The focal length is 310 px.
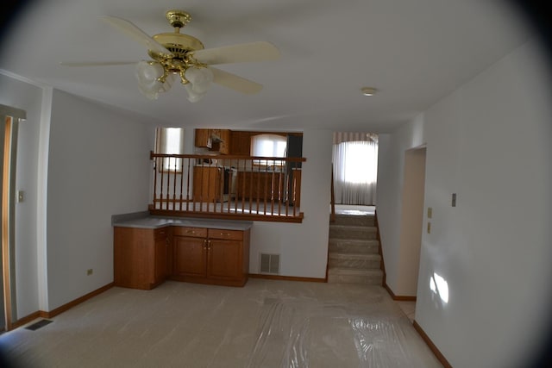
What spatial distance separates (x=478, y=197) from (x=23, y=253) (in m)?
4.10

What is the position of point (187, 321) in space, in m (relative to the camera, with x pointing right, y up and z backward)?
(-0.95, -1.47, -3.28)

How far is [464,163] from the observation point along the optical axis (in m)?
2.46

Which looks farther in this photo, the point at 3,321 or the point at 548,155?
the point at 3,321

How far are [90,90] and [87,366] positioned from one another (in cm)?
253

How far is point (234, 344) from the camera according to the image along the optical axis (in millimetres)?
2855

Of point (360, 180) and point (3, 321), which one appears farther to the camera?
point (360, 180)

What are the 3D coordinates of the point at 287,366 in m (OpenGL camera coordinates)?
(0.10, -1.51, -2.54)

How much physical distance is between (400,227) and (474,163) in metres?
1.99

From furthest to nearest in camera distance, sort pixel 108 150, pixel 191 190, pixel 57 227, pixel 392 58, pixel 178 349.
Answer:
pixel 191 190, pixel 108 150, pixel 57 227, pixel 178 349, pixel 392 58

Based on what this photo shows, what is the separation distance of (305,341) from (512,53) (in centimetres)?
280

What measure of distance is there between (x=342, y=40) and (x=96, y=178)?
3.39 meters

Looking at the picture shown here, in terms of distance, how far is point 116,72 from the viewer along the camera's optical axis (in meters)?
2.57

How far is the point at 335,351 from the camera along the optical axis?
281 cm

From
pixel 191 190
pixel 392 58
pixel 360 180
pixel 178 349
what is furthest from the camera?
pixel 360 180

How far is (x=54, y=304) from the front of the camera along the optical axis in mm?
3262

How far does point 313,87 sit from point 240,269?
109 inches

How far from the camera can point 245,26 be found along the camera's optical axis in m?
1.72

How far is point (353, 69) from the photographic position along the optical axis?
7.50 feet

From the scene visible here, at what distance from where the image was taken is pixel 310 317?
3506 mm

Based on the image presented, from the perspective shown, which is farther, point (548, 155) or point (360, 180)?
point (360, 180)

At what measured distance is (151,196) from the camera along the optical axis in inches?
203

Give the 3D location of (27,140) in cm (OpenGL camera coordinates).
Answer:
(-246, 43, -303)
